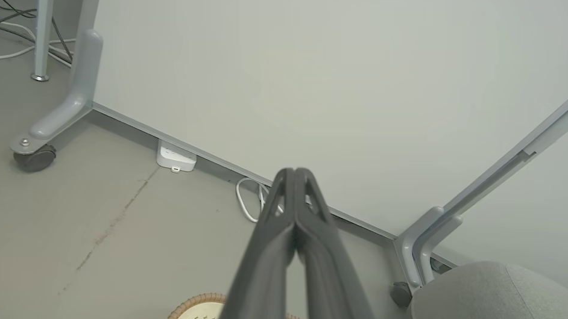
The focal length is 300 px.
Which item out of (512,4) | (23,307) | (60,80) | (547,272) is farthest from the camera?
(547,272)

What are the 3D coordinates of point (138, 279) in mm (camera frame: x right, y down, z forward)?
(-264, 219, 545)

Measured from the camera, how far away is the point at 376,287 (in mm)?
815

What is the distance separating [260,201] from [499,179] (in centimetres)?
65.9

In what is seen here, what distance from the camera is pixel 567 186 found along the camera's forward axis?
745mm

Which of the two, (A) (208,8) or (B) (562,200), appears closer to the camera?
(A) (208,8)

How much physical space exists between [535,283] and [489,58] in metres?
0.458

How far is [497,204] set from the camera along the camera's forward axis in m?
0.801

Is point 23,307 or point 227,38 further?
point 227,38

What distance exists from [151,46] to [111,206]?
0.343m

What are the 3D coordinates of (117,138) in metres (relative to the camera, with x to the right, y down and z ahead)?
(-0.420, -0.055, 0.765)

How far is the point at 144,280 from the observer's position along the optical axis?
0.551 m

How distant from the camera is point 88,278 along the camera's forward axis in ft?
1.674

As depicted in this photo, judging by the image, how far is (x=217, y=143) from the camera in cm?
74.9

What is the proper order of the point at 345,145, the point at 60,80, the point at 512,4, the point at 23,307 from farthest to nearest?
the point at 60,80
the point at 345,145
the point at 512,4
the point at 23,307

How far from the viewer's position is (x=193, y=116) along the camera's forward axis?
709mm

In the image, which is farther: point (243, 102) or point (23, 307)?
point (243, 102)

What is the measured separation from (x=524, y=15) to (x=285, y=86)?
0.496 meters

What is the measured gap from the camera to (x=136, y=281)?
543mm

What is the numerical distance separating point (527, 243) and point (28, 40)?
166.1 cm

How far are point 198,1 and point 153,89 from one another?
22.4cm

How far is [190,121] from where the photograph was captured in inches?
28.23

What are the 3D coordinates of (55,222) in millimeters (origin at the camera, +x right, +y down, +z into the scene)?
(-417, 115, 550)
